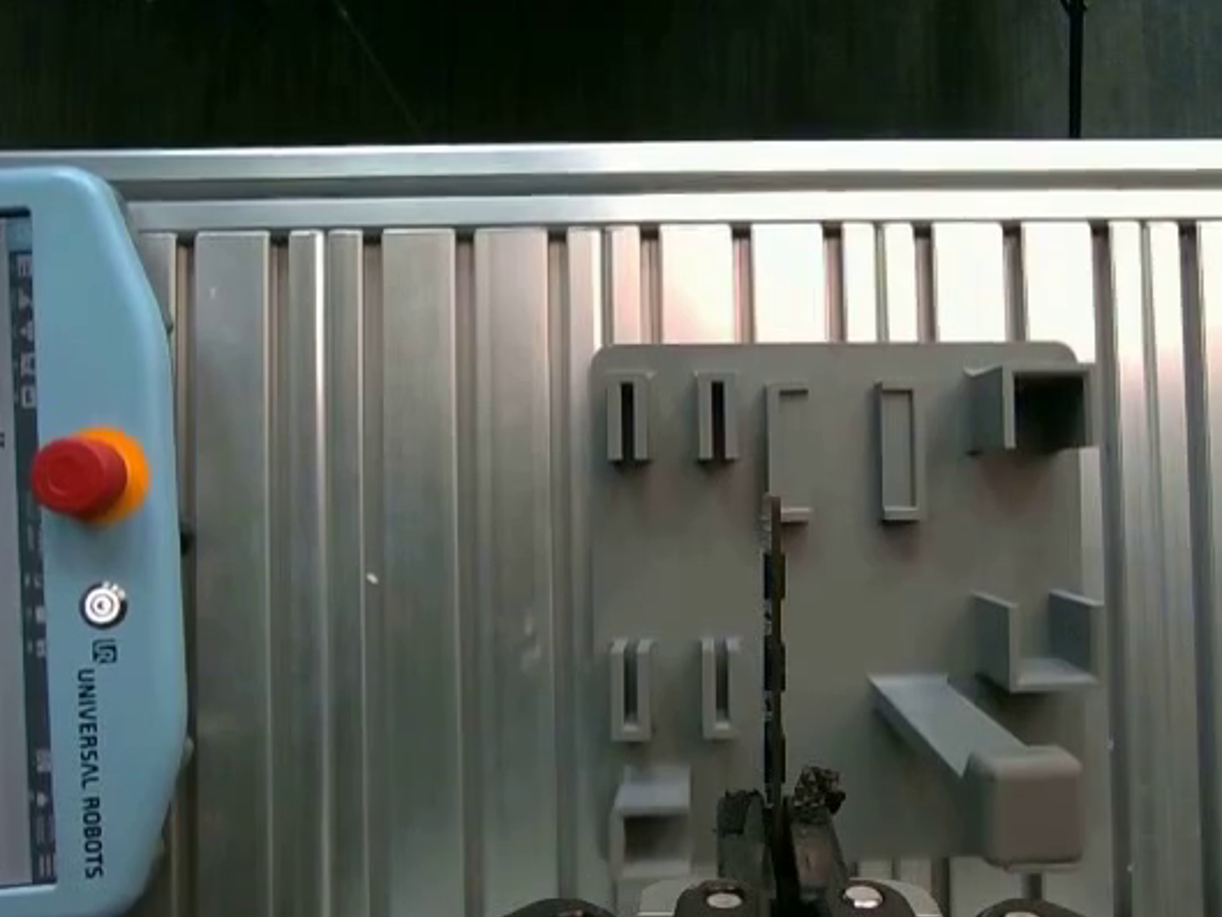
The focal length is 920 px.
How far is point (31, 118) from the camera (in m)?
1.199
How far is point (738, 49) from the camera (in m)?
1.231
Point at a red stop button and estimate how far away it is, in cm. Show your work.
Location: (82, 472)
Edges: (72, 517), (86, 437)
Apparent span = sqrt((86 - 72)^2 + (517 - 437)^2) = 81 px
True span ≈ 2.9 cm
Distance from the camera = focal length * true span / apparent span = 920 * 2.9 / 81 = 32.9 cm
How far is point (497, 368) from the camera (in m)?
0.389
